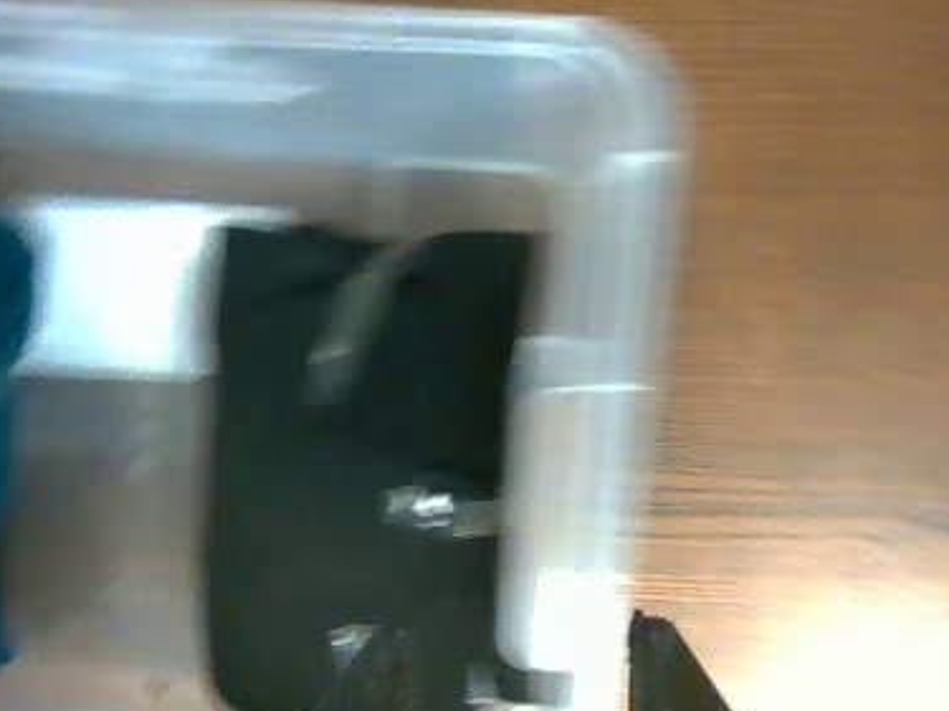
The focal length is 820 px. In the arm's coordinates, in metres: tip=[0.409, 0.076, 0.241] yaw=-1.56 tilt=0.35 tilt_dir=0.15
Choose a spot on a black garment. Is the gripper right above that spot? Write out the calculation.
Black garment: at (317, 568)
Going straight down, the gripper lands at: (515, 430)
Gap right in the image ≈ -0.068 m
Gap up in the image ≈ -0.049 m
Image right, in the arm's axes = (cos(yaw), sin(yaw)) = (cos(-1.56), sin(-1.56)) = (0.011, -1.000)
Image up, in the arm's axes = (-sin(yaw), cos(yaw)) = (1.000, 0.011)
Move = gap right · image right + gap up · image up = -0.068 · (0.011, -1.000) + (-0.049) · (1.000, 0.011) = (-0.050, 0.067) m
New position = tip + move = (0.409, 0.076) + (-0.050, 0.067) = (0.359, 0.143) m
Length of the move = √((-0.050)² + 0.067²) = 0.084 m
Lined up (within 0.02 m)? 0.084 ≥ 0.02, so no
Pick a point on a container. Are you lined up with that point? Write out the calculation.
Container: at (158, 120)
Going straight down, the gripper lands at: (515, 430)
Gap right in the image ≈ -0.151 m
Gap up in the image ≈ 0.118 m
Image right, in the arm's axes = (cos(yaw), sin(yaw)) = (cos(-1.56), sin(-1.56)) = (0.011, -1.000)
Image up, in the arm's axes = (-sin(yaw), cos(yaw)) = (1.000, 0.011)
Move = gap right · image right + gap up · image up = -0.151 · (0.011, -1.000) + 0.118 · (1.000, 0.011) = (0.116, 0.152) m
New position = tip + move = (0.409, 0.076) + (0.116, 0.152) = (0.525, 0.228) m
Length of the move = √(0.116² + 0.152²) = 0.191 m
Lined up (within 0.02 m)? 0.191 ≥ 0.02, so no
